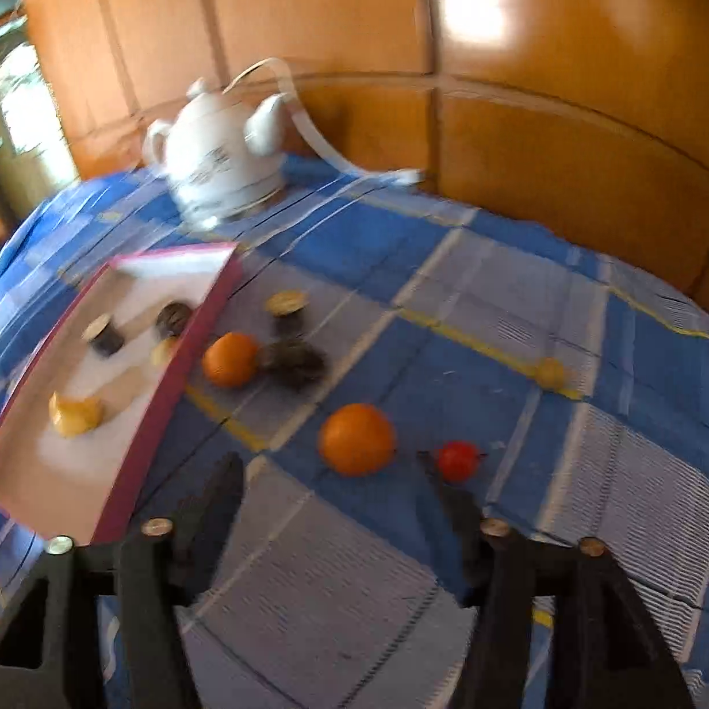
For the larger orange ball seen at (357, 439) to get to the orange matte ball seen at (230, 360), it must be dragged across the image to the left.
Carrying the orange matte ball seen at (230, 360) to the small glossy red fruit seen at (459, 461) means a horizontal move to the right in the frame.
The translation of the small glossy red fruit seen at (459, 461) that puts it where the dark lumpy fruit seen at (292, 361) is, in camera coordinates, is 9.6 cm left, 5.6 cm up and 3.9 cm forward.
